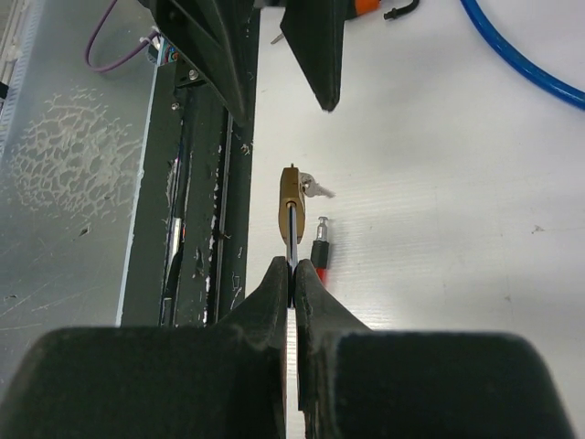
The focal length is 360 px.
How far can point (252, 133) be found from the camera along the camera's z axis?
427 millimetres

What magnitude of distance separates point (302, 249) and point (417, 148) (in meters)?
0.147

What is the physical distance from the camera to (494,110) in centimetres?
32.1

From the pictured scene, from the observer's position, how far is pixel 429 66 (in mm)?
358

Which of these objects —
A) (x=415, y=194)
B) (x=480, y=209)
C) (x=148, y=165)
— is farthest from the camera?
(x=148, y=165)

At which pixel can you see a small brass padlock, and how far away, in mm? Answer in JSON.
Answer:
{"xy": [292, 196], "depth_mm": 164}

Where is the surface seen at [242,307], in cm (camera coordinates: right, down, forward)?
(-1.4, 2.2, 9.3)

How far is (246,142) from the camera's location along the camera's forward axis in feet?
1.409

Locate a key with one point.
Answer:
(316, 189)

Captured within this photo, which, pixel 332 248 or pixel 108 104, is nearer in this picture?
pixel 332 248

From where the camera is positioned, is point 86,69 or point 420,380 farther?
point 86,69

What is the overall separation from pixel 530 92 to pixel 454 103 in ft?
0.203

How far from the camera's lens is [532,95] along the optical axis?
0.312m

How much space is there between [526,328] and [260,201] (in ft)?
0.878

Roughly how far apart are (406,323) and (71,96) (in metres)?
0.624

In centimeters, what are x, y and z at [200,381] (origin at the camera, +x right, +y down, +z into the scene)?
(-0.8, 1.4, 3.1)

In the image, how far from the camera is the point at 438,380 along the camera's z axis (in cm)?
3.1

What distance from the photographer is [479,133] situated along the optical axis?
1.052ft

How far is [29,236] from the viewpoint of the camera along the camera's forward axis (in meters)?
0.532
